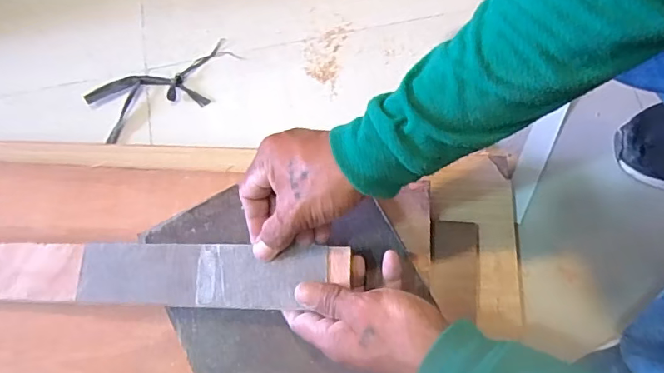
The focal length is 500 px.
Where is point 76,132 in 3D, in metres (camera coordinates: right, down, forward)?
(-0.325, -0.068, 0.642)

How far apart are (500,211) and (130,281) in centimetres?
37.0

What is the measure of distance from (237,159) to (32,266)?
0.224m

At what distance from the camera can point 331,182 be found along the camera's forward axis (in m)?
0.355

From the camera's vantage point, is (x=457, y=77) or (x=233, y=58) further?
(x=233, y=58)

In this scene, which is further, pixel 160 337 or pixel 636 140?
pixel 636 140

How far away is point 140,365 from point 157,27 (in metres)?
0.429

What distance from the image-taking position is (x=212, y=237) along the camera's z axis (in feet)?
1.601

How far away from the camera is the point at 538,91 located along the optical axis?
316 millimetres

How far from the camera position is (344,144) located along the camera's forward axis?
35.2 cm

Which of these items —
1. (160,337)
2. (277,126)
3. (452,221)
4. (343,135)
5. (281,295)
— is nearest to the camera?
(343,135)

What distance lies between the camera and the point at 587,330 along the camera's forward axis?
0.512 meters

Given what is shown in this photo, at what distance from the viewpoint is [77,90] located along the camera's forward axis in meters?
0.645

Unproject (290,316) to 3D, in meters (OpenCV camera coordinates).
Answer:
(-0.034, 0.108, 0.419)

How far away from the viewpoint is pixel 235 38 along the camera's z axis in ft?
2.180

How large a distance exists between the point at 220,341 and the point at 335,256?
133 mm

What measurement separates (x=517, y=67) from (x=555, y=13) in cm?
3.6

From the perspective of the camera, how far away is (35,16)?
693 mm

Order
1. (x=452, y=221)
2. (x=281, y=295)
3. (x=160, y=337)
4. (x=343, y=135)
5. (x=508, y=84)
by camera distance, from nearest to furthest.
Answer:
(x=508, y=84), (x=343, y=135), (x=281, y=295), (x=160, y=337), (x=452, y=221)

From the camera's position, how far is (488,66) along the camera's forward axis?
12.44 inches

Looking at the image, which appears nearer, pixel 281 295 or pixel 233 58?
pixel 281 295

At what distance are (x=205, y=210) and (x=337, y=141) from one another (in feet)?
0.663

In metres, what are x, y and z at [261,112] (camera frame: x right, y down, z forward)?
(-0.088, -0.092, 0.632)
